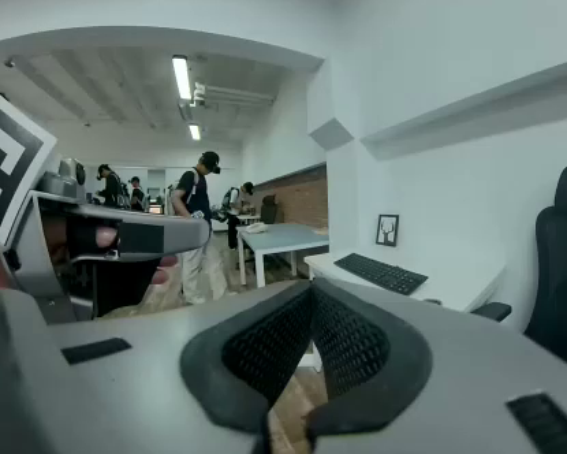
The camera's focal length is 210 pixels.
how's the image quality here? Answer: a bit soft, with wide-angle distortion
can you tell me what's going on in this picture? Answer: a wide-angle view past a dark gripper shows a white-walled room with desks, a keyboard, a framed picture and several people standing in the background.
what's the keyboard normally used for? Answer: it's used for typing and entering commands into a computer.
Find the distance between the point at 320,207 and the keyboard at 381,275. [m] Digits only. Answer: 1.47
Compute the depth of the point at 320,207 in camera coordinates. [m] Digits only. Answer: 2.16
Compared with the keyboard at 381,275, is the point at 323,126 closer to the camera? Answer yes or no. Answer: No.
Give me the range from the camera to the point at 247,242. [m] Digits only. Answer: 1.82
